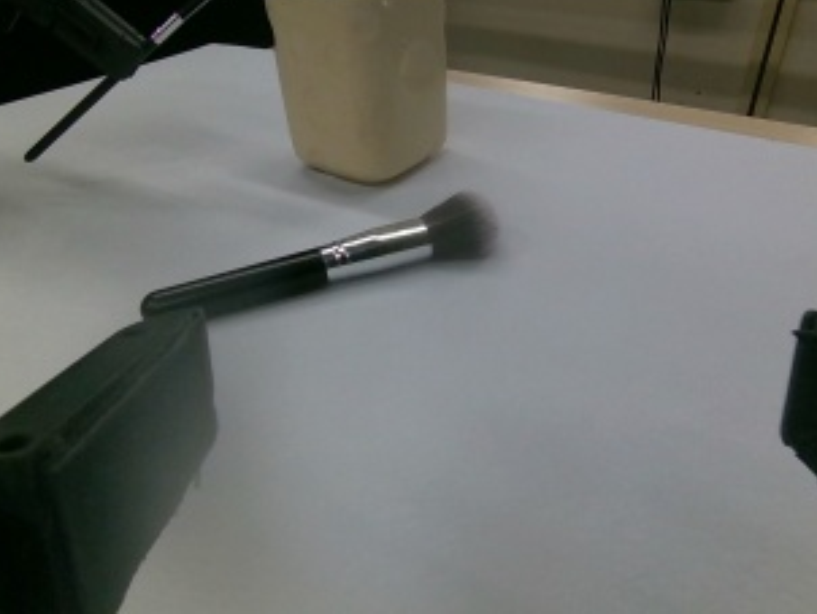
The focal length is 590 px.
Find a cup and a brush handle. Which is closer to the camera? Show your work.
Cup: at (353, 14), depth ≈ 29.5 cm
Brush handle: at (277, 279), depth ≈ 26.1 cm
Compare the depths: 26.1 < 29.5
Answer: brush handle
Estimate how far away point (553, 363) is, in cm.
22.6
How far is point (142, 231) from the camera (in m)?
0.323
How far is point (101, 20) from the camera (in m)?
0.310
